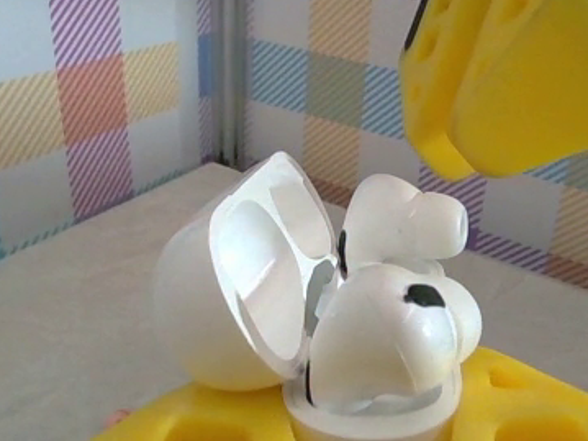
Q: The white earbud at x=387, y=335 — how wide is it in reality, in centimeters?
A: 1.6 cm
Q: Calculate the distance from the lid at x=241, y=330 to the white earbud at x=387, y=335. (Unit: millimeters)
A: 15 mm
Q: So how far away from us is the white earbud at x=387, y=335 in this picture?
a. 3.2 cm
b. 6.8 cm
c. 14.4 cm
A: b. 6.8 cm
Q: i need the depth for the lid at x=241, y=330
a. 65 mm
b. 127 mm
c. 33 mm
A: a. 65 mm
